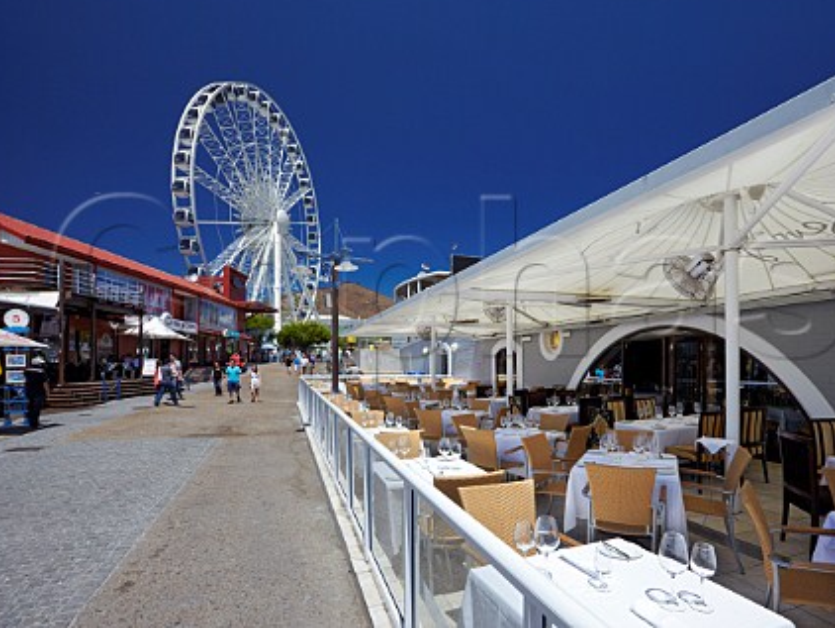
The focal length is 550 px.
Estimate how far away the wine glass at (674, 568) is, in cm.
201.2
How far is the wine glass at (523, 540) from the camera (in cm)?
221.6
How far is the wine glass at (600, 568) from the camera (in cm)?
217.9
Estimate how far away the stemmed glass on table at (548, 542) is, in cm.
223.6
